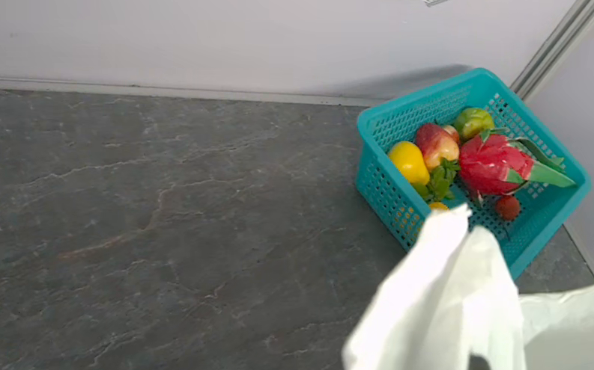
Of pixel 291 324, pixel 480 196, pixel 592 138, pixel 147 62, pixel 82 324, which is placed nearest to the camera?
pixel 82 324

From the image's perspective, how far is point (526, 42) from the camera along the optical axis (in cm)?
85.6

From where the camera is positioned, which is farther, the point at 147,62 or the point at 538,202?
the point at 538,202

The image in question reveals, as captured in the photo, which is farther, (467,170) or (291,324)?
(467,170)

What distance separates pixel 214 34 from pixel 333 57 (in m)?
0.177

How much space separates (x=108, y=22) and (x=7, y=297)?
277 millimetres

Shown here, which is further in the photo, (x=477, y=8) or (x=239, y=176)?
(x=477, y=8)

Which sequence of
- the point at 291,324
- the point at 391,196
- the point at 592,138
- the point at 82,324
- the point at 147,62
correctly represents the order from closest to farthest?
the point at 82,324
the point at 291,324
the point at 391,196
the point at 147,62
the point at 592,138

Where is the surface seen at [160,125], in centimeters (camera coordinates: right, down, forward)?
(-14.9, -7.1, 66.5)

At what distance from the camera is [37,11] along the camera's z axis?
1.977 feet

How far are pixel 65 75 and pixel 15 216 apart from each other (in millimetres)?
181

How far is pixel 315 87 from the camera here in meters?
0.797

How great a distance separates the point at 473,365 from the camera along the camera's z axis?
3.51 inches

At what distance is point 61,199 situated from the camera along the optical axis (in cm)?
58.0

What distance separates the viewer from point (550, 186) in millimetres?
767

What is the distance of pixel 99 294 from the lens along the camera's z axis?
539mm

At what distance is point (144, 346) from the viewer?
525 millimetres

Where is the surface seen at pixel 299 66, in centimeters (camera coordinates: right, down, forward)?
(0.9, -16.4, 75.3)

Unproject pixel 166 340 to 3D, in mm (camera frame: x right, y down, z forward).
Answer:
(-105, 125, 531)

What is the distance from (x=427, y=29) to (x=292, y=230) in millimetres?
365

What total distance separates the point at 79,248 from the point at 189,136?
0.556 feet

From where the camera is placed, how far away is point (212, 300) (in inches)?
22.18

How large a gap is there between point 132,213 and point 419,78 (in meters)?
0.492
